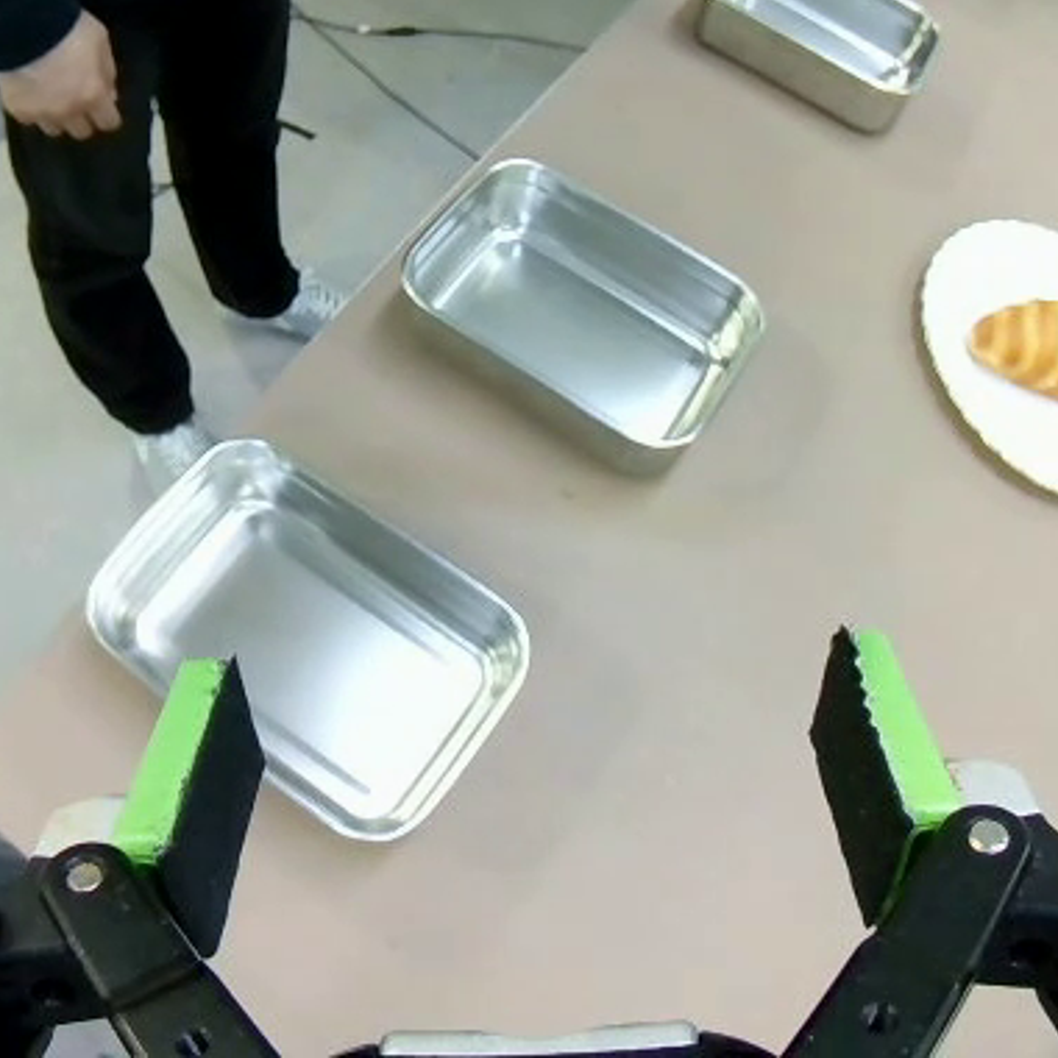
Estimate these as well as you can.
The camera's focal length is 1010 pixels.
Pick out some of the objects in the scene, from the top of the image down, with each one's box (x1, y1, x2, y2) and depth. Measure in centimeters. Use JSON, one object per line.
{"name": "silver metal tray", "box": [404, 161, 763, 473], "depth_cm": 59.6}
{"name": "silver metal tray", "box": [86, 440, 529, 841], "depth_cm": 48.6}

